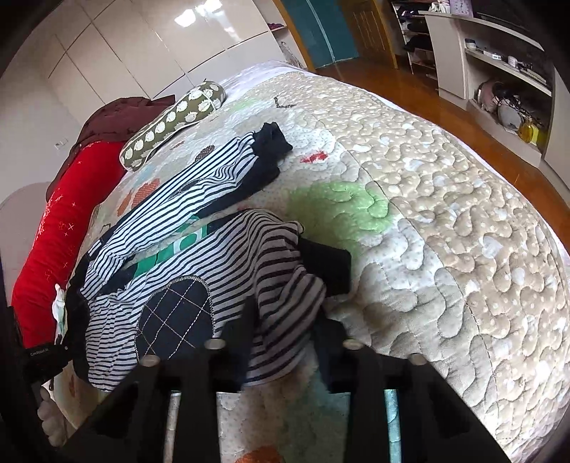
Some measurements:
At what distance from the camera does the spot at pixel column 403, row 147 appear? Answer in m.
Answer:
0.16m
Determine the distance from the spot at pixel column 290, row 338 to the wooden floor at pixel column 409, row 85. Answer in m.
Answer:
2.02m
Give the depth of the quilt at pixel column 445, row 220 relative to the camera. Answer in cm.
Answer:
11cm
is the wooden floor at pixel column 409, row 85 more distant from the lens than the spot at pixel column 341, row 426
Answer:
Yes
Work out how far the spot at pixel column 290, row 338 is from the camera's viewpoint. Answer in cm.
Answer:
10cm
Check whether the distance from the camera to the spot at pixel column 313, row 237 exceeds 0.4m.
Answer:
No
